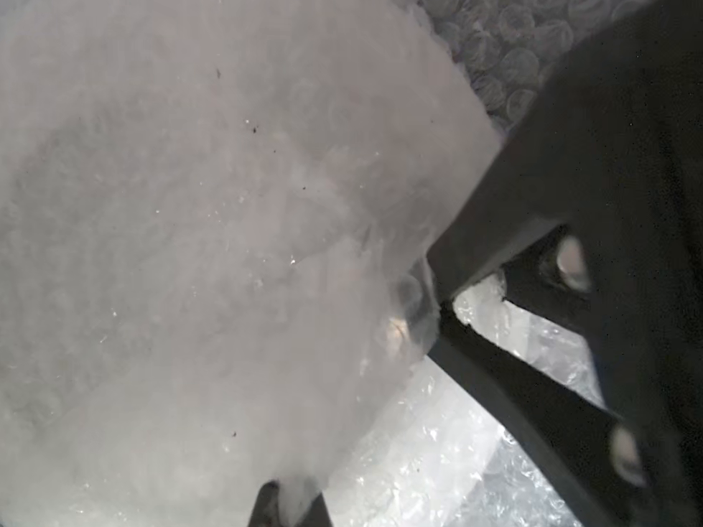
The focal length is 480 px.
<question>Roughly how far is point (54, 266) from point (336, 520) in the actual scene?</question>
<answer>approximately 11.7 cm</answer>
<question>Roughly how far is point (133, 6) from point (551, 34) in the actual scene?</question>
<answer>approximately 11.7 cm</answer>
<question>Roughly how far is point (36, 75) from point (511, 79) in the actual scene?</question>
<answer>approximately 13.9 cm</answer>
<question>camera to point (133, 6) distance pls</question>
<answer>approximately 13.3 cm</answer>
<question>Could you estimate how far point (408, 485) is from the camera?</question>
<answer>approximately 15.4 cm</answer>
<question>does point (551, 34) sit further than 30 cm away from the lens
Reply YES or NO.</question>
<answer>NO</answer>
